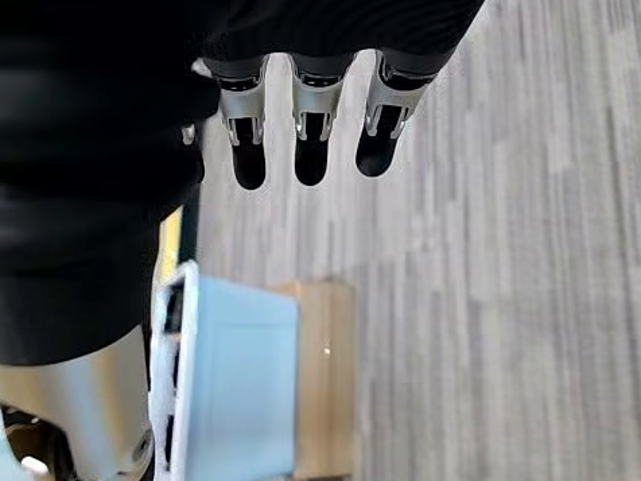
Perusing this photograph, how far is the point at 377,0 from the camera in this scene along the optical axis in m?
0.081

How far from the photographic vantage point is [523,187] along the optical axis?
2.192ft

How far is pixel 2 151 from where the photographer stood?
4.8 cm

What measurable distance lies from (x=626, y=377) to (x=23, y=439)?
0.647m

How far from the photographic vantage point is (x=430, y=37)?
95 mm

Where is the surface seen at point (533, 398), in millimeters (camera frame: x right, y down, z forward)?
(304, 226, 628)

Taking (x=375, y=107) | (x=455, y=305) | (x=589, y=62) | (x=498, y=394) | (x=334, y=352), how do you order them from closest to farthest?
(x=375, y=107) → (x=589, y=62) → (x=498, y=394) → (x=455, y=305) → (x=334, y=352)

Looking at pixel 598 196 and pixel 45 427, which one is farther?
pixel 598 196

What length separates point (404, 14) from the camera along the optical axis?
0.085m

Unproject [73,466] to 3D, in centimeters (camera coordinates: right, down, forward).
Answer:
(-4.4, 4.1, 7.3)

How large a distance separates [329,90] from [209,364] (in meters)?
0.753

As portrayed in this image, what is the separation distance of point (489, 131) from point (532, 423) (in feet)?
1.484

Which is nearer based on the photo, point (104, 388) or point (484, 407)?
point (104, 388)

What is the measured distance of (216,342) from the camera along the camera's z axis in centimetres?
82.1

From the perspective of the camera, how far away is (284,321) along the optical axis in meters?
0.904

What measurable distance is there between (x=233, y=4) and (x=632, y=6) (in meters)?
0.698

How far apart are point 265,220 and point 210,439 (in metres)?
0.733

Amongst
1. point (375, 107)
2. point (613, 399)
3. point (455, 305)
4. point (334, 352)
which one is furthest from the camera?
point (334, 352)

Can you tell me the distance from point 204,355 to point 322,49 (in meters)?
0.791

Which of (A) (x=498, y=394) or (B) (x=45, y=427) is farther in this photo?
(A) (x=498, y=394)

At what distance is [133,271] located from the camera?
0.064m

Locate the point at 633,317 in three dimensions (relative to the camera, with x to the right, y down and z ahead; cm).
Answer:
(37.8, 9.3, 54.0)

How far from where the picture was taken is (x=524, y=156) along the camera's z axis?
0.670 m
